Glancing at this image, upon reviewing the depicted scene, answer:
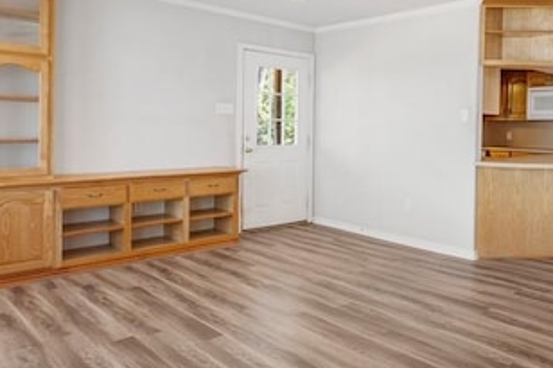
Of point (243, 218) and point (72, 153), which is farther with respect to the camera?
point (243, 218)

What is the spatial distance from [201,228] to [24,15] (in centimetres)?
264

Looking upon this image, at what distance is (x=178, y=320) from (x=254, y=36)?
3652 millimetres

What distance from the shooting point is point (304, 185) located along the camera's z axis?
6713 mm

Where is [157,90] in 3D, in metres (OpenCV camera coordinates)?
(-1.19, -1.00, 5.56)

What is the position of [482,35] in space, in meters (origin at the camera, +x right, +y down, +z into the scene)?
(2.05, -1.49, 4.57)

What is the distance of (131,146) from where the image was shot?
5.49 meters

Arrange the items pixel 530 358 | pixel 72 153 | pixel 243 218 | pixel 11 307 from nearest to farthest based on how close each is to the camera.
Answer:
pixel 530 358 → pixel 11 307 → pixel 72 153 → pixel 243 218

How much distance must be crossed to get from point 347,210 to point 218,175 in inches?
67.4

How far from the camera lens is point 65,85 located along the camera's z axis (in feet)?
16.6

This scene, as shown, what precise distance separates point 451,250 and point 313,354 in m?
2.61

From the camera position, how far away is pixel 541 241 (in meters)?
4.61

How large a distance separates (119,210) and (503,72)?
19.3 feet

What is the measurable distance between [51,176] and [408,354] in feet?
10.9

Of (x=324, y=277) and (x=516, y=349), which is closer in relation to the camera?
(x=516, y=349)

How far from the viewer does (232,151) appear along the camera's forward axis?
6125 mm

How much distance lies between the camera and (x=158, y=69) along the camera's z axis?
18.2 feet

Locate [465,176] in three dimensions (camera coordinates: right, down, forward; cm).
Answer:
(195, -7, 486)

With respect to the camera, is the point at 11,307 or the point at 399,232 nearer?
the point at 11,307

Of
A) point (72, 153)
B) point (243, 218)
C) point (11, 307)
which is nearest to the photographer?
point (11, 307)

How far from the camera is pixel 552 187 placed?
4495mm

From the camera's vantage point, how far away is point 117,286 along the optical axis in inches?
174

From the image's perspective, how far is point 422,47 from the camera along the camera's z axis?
5191mm
